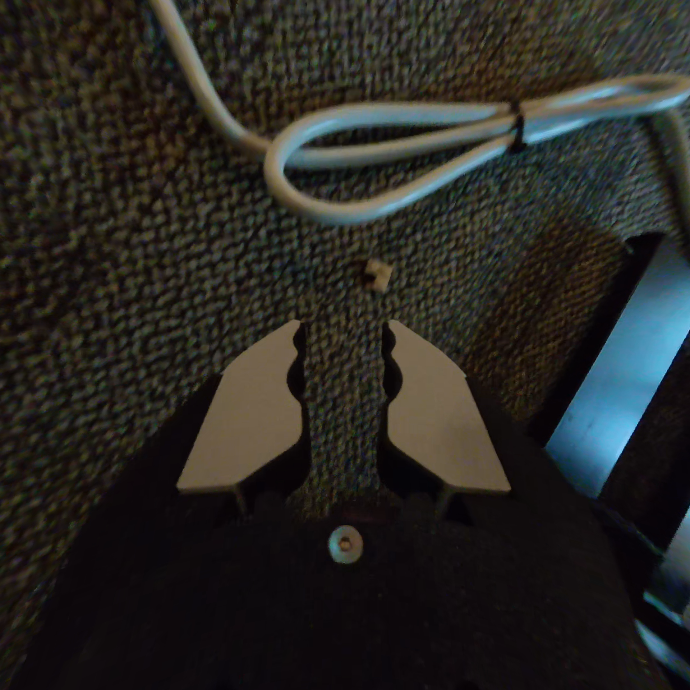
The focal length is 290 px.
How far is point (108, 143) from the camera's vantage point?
0.443 ft

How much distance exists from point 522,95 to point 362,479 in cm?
27.8

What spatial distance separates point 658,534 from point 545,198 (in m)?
0.309

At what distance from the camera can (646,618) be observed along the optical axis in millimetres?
239

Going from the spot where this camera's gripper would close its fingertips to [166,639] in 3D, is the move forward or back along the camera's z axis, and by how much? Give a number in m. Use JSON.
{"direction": "back", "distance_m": 0.104}

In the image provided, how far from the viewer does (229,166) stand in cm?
15.1

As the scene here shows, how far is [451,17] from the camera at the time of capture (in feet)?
0.570

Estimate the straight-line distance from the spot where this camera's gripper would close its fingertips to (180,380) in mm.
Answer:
94

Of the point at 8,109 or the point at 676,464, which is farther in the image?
the point at 676,464

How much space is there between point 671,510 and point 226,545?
396 millimetres

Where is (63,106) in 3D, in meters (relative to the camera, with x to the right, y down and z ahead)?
(-0.126, -0.106, 0.129)

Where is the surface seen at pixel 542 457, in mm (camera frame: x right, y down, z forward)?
(47, 27, 69)

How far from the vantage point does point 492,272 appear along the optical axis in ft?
0.666

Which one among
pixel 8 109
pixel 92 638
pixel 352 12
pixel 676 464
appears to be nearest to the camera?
pixel 92 638

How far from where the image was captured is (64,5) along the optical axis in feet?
0.410

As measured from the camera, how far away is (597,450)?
212mm

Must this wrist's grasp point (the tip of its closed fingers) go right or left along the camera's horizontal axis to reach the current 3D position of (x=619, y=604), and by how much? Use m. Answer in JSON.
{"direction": "right", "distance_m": 0.045}

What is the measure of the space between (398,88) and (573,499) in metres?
0.214

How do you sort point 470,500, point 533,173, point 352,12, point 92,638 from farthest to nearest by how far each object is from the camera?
point 533,173 → point 352,12 → point 470,500 → point 92,638

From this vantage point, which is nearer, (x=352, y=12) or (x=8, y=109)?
(x=8, y=109)

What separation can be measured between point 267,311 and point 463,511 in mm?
136

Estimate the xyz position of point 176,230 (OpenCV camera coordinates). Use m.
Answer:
(-0.086, -0.058, 0.147)

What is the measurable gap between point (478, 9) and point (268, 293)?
8.54 inches

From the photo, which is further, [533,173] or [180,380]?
[533,173]

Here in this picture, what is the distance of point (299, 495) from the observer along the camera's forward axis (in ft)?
0.597

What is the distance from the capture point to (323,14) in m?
0.154

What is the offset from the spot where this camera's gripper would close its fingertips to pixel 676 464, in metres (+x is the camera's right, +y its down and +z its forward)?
(0.317, 0.123, 0.133)
